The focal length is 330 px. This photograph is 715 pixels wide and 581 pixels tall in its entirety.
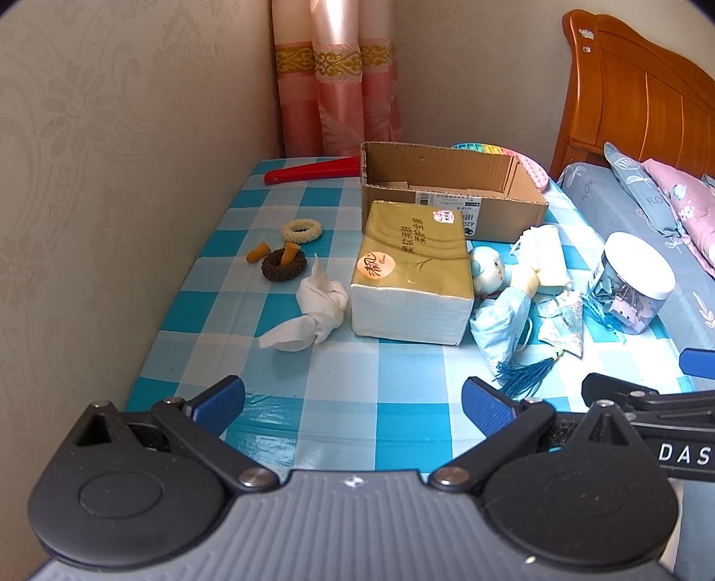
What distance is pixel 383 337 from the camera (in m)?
0.287

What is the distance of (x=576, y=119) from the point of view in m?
0.831

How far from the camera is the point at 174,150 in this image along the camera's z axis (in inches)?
11.75

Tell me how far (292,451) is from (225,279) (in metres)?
0.207

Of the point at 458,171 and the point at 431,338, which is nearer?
the point at 431,338

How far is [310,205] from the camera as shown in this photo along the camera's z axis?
44.8cm

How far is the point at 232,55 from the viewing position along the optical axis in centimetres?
38.0

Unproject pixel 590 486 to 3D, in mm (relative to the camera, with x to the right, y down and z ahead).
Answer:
(48, 37, 46)

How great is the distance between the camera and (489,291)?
297mm

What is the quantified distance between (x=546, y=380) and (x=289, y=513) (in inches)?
10.59

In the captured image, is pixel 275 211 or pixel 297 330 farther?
pixel 275 211

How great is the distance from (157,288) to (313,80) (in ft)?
1.758

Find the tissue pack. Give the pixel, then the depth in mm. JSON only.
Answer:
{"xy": [413, 268], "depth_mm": 257}

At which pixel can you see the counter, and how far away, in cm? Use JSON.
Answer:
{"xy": [321, 393], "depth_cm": 25.1}

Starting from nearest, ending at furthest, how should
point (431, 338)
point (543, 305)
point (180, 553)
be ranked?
1. point (180, 553)
2. point (431, 338)
3. point (543, 305)

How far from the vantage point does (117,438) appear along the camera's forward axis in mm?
66

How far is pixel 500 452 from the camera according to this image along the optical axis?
0.066 meters

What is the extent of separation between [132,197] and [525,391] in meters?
0.380

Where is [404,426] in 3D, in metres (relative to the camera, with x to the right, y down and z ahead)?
(0.037, 0.092, 0.230)
